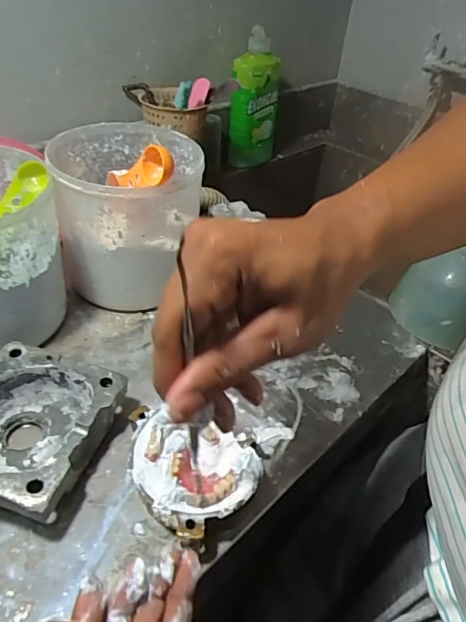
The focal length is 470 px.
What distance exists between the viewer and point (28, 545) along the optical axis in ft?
1.105

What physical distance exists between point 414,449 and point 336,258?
271mm

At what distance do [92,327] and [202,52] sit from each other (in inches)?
19.95

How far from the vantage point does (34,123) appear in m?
0.603

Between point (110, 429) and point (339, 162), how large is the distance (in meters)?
0.743

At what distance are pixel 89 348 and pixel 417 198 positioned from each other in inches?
13.55

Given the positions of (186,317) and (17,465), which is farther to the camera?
(17,465)

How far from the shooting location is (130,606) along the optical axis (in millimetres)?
279

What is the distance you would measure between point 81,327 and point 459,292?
0.405 meters

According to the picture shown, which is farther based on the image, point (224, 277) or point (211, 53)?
point (211, 53)

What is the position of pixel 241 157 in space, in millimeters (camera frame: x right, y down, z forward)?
(14, -269, 821)

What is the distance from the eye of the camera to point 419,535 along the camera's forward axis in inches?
13.93

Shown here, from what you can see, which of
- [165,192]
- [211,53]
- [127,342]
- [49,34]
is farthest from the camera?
[211,53]

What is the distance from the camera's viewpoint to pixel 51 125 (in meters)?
0.622

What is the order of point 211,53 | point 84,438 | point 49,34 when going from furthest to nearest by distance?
point 211,53 > point 49,34 > point 84,438

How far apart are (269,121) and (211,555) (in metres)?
0.694

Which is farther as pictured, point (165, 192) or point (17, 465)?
point (165, 192)

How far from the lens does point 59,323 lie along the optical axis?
487 millimetres

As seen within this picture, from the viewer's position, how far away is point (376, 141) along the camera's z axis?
0.973 m

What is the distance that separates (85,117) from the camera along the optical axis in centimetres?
65.4

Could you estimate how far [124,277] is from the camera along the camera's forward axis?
0.491 m

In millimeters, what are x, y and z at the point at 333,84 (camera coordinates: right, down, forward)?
(212, -476, 977)

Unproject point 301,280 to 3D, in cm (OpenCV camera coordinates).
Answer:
(3.3, -1.5, 22.6)
